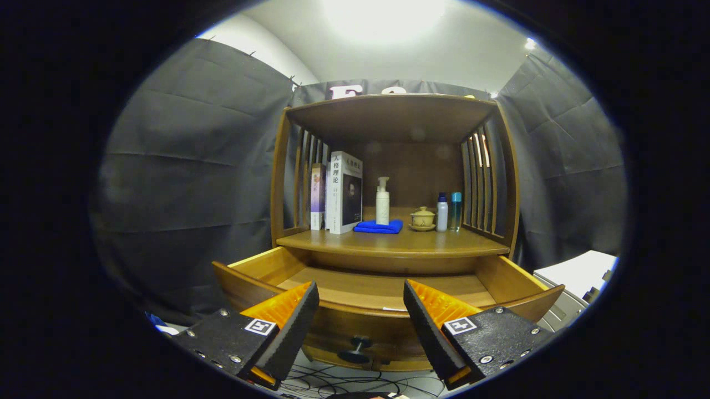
Distance (the countertop at (444, 241), the white pump bottle at (382, 202)): 255 mm
the drawer at (249, 280) to the folded blue cloth at (375, 228) dist: 411 mm
nearest to cam (the countertop at (444, 241)|the small lidded cup at (422, 219)): the countertop
depth of the white pump bottle at (382, 202): 595 mm
the folded blue cloth at (375, 228) observed depth: 555 mm
3D dist point (408, 228) to point (389, 293): 302 mm
